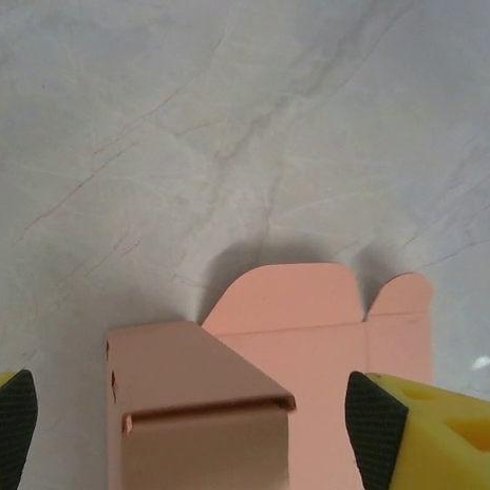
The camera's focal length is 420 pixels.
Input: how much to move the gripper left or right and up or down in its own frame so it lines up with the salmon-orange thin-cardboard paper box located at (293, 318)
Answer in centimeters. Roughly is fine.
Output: 5 cm to the right / 6 cm down
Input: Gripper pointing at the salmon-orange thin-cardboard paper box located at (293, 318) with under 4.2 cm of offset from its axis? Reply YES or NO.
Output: NO
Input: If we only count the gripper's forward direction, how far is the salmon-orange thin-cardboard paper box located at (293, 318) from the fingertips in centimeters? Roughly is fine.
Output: 10 cm
